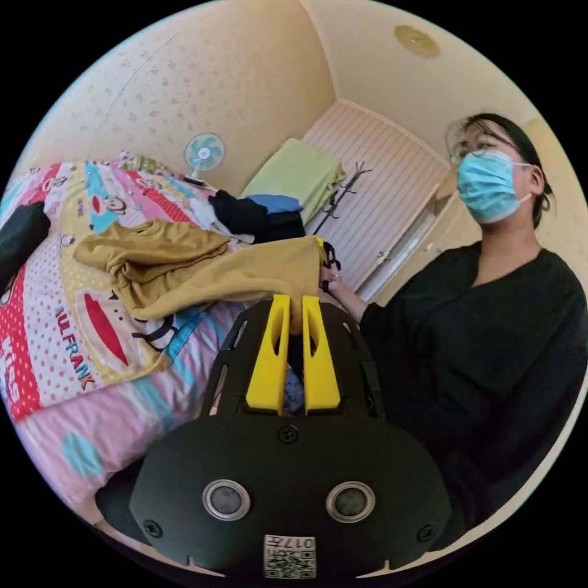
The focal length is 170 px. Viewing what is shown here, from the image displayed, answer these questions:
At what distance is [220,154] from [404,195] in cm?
241.6

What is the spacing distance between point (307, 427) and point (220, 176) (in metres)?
2.308

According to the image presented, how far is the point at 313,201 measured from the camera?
207.9cm

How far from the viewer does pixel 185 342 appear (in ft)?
0.860

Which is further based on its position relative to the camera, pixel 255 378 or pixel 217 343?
pixel 217 343

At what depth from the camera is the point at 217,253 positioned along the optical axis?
52.5cm

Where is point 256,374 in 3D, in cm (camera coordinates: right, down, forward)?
(-1.8, 3.3, 7.1)

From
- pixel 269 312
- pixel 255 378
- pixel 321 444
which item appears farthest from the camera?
pixel 269 312

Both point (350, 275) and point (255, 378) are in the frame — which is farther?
point (350, 275)

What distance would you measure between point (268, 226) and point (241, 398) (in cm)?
84.6

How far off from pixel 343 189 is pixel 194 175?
1.784 meters

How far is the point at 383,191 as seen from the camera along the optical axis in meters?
2.038

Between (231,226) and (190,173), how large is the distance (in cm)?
122.1

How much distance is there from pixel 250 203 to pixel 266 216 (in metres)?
0.105

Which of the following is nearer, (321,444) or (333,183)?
(321,444)

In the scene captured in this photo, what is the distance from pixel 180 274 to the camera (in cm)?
35.9

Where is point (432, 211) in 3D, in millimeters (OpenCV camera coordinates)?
(1911, -1249, 1798)

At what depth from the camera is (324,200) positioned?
2.156 meters

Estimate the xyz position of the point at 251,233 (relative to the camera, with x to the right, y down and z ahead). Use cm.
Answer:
(-22.0, -31.9, 77.9)

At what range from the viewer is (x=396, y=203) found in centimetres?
203.9

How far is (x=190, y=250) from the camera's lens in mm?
446

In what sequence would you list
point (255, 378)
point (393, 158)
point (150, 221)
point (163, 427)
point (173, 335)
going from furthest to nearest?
point (393, 158) → point (150, 221) → point (173, 335) → point (163, 427) → point (255, 378)

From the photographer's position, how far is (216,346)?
0.311 meters
